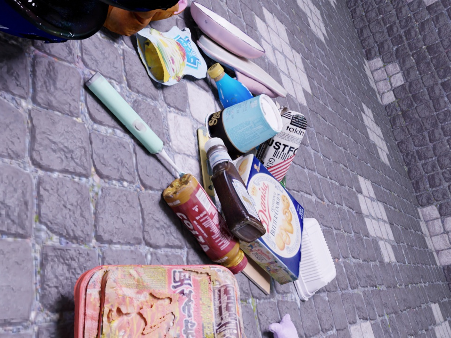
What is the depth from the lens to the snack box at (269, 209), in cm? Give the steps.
Opposite edges: (241, 157), (294, 280)
Physical span across the line of sight ≈ 25.5 cm
Apparent span = √((294 - 241)² + (280 - 157)²) = 134 px
Focal length ≈ 430 px
Depth = focal length × physical span / apparent span = 430 × 25.5 / 134 = 81.8 cm
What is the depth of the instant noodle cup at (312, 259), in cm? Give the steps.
Opposite edges: (315, 219), (304, 300)
Physical span across the line of sight ≈ 18.0 cm
Apparent span = √((315 - 304)² + (300 - 219)²) = 82 px
Depth = focal length × physical span / apparent span = 430 × 18.0 / 82 = 94.4 cm
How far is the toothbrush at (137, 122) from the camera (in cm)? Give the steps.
Opposite edges: (91, 77), (183, 174)
Physical span across the line of sight ≈ 20.1 cm
Apparent span = √((183 - 91)² + (174 - 77)²) = 134 px
Depth = focal length × physical span / apparent span = 430 × 20.1 / 134 = 64.5 cm
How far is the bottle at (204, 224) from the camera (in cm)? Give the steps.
Opposite edges: (174, 179), (241, 270)
Physical span across the line of sight ≈ 17.7 cm
Apparent span = √((241 - 174)² + (270 - 179)²) = 113 px
Depth = focal length × physical span / apparent span = 430 × 17.7 / 113 = 67.4 cm
